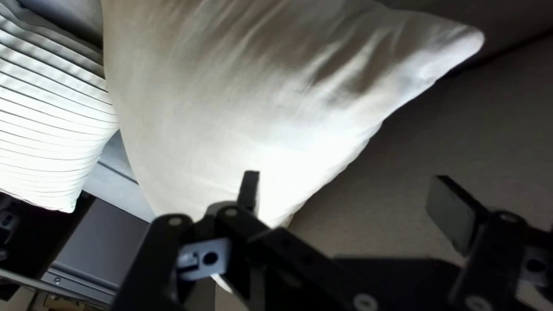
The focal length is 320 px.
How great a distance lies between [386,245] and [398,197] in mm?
42

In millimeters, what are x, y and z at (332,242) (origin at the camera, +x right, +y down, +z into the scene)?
(48, 78, 283)

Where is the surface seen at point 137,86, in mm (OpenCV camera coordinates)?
(-101, -50, 227)

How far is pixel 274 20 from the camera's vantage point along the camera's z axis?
170 mm

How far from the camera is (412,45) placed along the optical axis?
0.494 ft

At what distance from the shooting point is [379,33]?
0.511 ft

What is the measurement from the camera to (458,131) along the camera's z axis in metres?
0.263

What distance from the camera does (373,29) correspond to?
0.157 m

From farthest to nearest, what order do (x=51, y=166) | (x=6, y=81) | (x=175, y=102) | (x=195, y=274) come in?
(x=51, y=166) → (x=6, y=81) → (x=175, y=102) → (x=195, y=274)

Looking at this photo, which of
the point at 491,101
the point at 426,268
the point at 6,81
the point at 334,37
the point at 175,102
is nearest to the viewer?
the point at 426,268

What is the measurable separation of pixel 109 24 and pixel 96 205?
1127 mm

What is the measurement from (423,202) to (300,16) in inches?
6.61

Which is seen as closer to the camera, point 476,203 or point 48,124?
point 476,203

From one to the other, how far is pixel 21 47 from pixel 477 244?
420mm

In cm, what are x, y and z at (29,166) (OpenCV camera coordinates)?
(-31.1, 1.4, 39.6)

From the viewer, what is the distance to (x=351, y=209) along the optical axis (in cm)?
28.9

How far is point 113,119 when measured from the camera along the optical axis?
15.76 inches

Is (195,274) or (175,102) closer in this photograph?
(195,274)

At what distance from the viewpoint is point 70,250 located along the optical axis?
3.540 ft

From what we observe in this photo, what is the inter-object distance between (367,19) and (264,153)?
9.1 centimetres

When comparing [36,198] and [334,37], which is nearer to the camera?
[334,37]

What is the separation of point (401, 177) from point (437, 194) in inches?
4.88

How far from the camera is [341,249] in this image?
0.900ft
